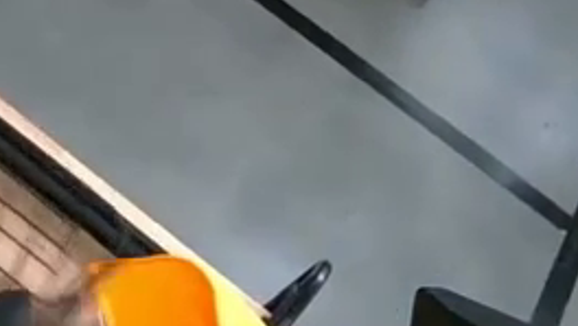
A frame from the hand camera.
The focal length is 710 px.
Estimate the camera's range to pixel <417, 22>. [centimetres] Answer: 231.6 centimetres
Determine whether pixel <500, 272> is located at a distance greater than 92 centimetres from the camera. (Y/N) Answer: Y
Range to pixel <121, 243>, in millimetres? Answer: 505 millimetres
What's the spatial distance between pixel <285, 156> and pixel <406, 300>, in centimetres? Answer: 45.2 centimetres
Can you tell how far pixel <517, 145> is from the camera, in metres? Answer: 2.214 metres
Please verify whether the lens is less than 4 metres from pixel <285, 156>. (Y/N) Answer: Y
